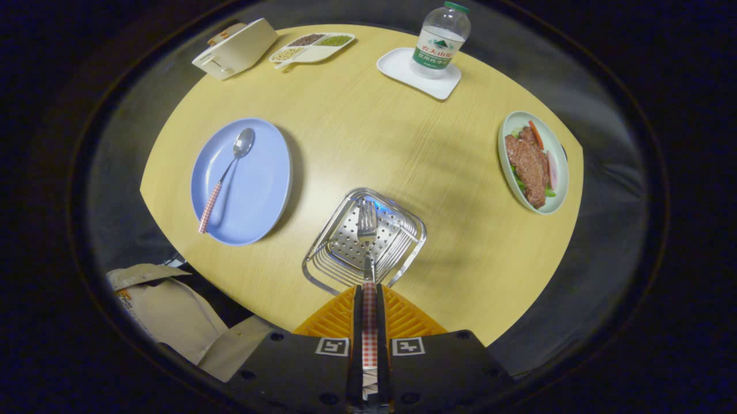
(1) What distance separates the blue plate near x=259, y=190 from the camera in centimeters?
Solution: 24.4
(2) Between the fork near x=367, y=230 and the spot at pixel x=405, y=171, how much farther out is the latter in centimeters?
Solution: 3.9
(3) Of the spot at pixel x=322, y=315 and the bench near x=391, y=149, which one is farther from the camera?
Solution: bench near x=391, y=149
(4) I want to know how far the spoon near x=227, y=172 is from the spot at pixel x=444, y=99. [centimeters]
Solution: 37.8
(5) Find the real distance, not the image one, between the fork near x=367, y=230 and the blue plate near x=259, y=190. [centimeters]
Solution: 17.8
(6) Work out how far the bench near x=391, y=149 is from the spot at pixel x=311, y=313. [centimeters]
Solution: 32.2
